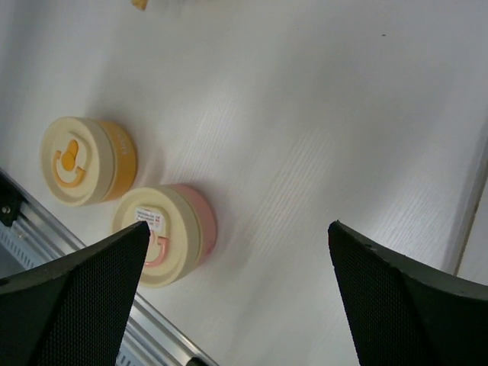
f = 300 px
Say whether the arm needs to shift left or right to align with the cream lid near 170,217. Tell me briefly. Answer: Left.
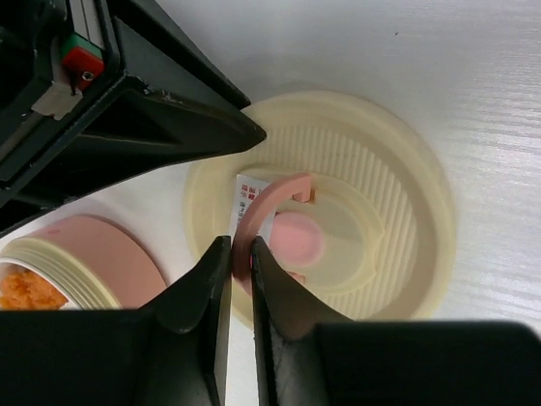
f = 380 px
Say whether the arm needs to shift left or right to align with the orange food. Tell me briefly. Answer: Left.
